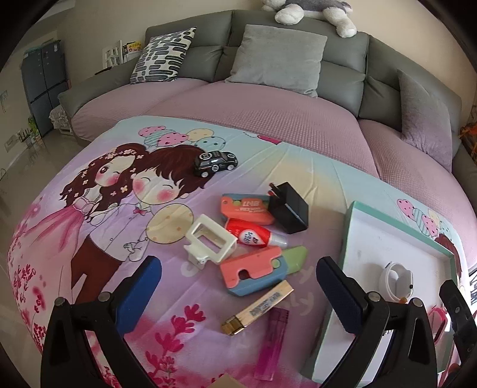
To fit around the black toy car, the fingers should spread 1.4 inches.
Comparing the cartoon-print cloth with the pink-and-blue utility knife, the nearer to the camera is the pink-and-blue utility knife.
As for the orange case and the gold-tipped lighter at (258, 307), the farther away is the orange case.
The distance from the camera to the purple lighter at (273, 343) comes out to 5.5 inches.
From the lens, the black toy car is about 10.8 inches away.
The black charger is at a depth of 7.8 inches.
